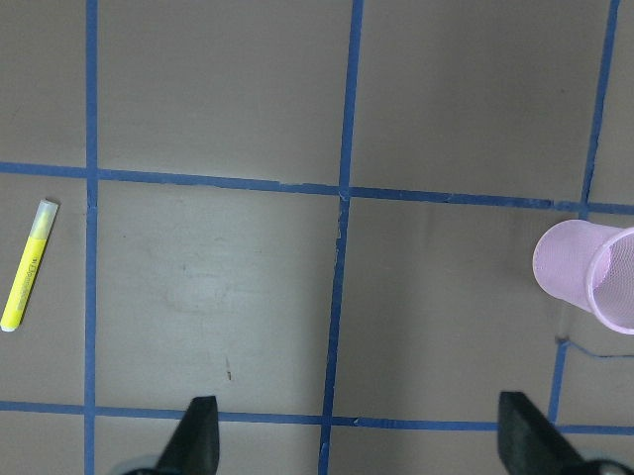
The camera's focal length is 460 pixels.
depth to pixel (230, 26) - 421 millimeters
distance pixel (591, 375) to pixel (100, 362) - 510 millimeters
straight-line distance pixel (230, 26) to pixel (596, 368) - 507 millimeters
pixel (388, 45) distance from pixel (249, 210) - 204 millimeters
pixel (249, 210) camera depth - 445 millimeters
